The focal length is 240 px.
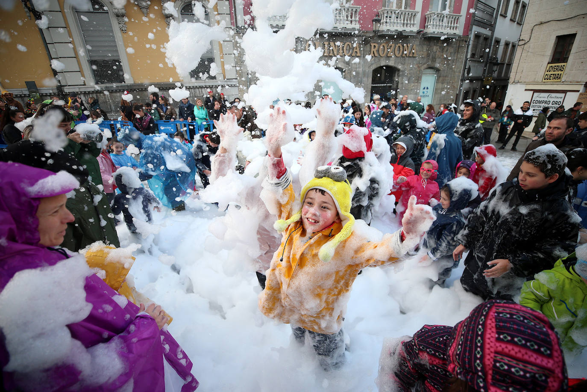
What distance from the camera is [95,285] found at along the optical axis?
1025 millimetres

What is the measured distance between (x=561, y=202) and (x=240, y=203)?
2504 mm

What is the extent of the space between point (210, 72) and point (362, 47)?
8939 millimetres

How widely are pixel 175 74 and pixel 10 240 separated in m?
13.8

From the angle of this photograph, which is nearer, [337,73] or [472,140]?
[337,73]

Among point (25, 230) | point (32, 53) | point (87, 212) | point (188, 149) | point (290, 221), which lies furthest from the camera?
point (32, 53)

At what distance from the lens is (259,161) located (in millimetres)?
2701

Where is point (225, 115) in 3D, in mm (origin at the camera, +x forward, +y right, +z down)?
(2330, -657, -781)

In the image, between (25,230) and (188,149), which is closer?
(25,230)

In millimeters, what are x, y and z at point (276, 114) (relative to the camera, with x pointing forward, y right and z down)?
(1829, -129, -617)

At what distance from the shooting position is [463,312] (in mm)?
2410

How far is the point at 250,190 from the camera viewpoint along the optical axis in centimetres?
217

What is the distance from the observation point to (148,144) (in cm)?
420

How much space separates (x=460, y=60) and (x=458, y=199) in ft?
61.5

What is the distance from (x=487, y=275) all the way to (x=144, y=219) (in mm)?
4466

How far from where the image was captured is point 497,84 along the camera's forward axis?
21641mm

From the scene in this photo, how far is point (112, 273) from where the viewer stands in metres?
1.32

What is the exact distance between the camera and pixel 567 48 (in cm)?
1280

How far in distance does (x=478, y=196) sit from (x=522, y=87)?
18.4 meters

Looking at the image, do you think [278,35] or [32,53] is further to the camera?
[32,53]

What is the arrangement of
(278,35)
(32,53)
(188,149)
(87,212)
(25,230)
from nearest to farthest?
(25,230), (87,212), (278,35), (188,149), (32,53)

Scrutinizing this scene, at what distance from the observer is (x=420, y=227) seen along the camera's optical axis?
1116 mm

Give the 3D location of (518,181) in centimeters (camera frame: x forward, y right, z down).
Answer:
(186, 175, -11)
